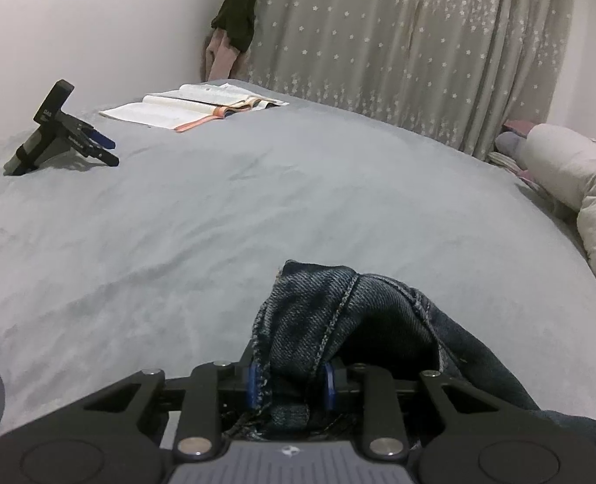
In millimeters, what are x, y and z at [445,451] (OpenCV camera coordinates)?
(31, 42, 51)

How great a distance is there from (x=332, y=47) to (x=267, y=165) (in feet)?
6.663

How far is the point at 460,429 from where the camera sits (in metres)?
0.058

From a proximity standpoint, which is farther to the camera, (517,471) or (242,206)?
(242,206)

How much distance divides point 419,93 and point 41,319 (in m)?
2.462

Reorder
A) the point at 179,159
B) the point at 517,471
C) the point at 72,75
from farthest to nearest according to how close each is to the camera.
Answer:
1. the point at 72,75
2. the point at 179,159
3. the point at 517,471

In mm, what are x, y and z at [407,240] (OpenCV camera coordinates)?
(149, -4, 429)

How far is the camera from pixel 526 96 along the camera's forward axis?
1.856 metres

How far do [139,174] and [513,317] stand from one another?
561 millimetres

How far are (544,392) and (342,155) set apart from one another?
61.0cm

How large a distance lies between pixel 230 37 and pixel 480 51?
1752 mm

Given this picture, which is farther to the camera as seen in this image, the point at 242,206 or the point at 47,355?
the point at 242,206

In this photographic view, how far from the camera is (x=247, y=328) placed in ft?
0.806

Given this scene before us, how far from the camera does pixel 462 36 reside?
178.0 cm

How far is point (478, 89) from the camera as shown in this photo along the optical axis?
1933 millimetres

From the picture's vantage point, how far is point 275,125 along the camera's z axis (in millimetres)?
859

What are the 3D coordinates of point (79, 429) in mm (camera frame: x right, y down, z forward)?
(-49, 41, 52)

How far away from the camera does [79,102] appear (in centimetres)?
128.1

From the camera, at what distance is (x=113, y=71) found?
1.404m

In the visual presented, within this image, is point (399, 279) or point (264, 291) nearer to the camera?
point (264, 291)

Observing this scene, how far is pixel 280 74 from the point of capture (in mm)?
2275

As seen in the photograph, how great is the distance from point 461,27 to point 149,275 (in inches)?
99.57

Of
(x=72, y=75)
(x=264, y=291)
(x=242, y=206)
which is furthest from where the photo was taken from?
(x=72, y=75)
